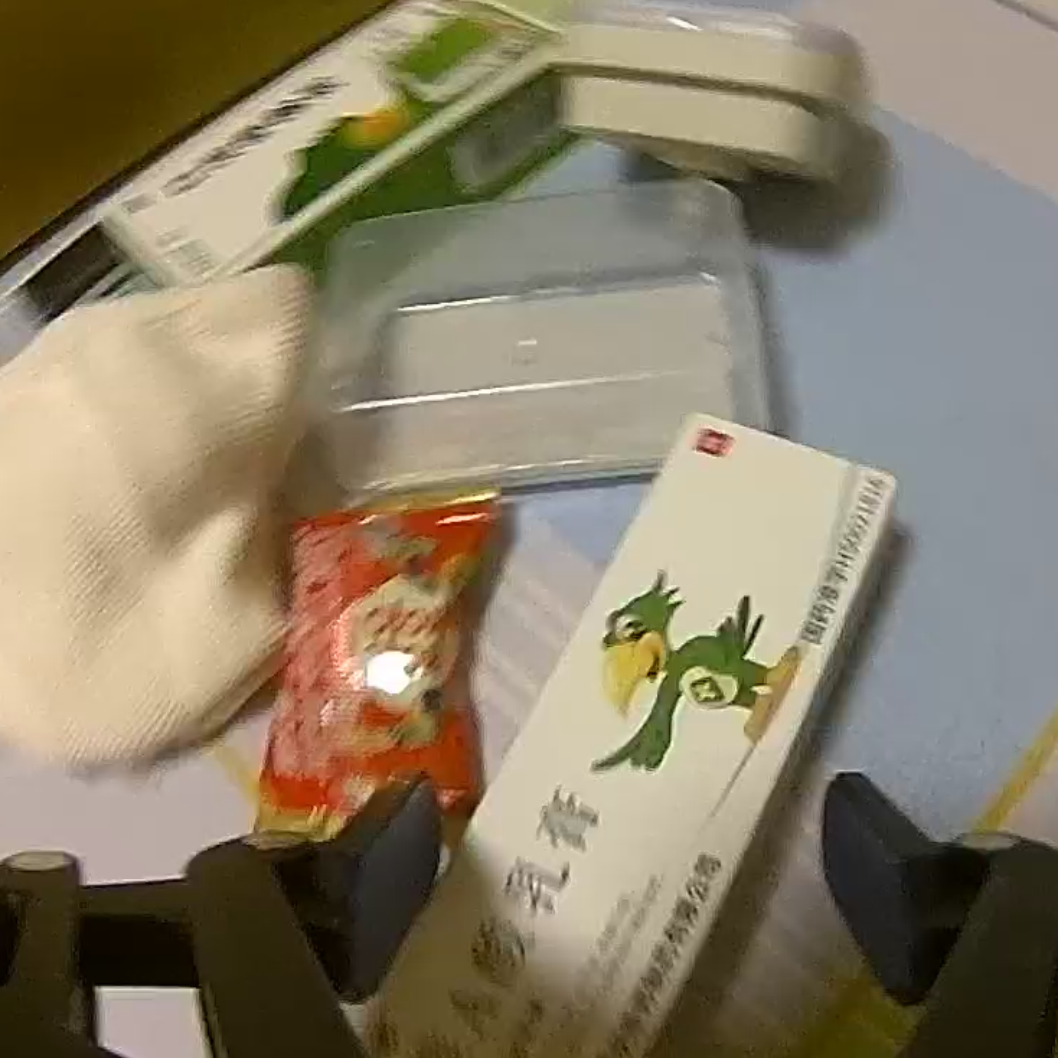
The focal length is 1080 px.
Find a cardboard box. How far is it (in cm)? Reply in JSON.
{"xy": [571, 914], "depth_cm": 14.6}
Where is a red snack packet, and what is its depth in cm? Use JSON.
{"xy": [371, 707], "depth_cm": 18.3}
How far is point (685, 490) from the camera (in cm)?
17.6
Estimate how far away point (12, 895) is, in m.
0.081
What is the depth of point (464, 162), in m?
0.249
